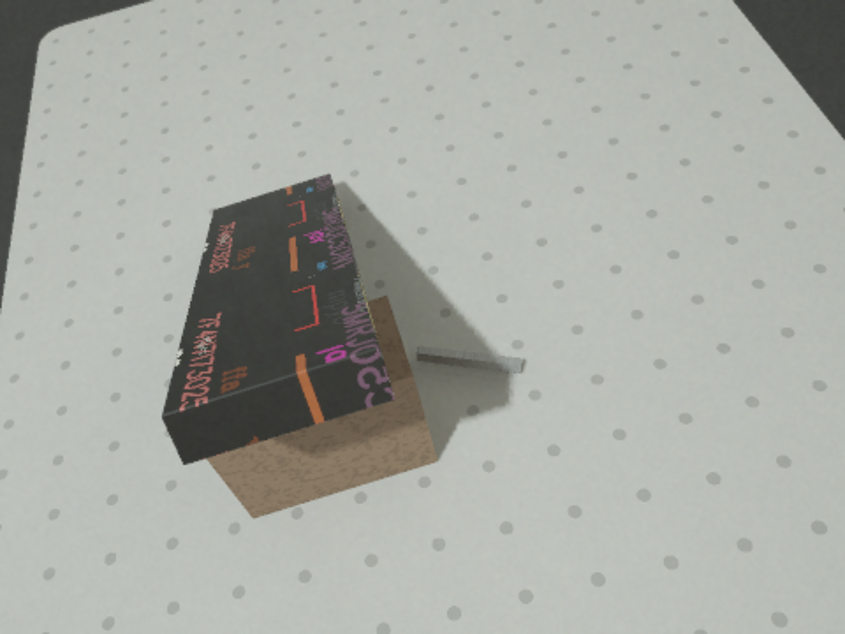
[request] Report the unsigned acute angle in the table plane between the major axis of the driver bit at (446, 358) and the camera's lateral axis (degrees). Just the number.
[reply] 13
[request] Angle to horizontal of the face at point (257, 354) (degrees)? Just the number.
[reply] 28
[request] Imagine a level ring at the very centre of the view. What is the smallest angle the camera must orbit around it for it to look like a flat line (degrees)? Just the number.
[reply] 53
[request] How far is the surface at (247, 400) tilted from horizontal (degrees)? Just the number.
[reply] 60
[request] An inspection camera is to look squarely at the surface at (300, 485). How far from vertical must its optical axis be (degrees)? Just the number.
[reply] 90
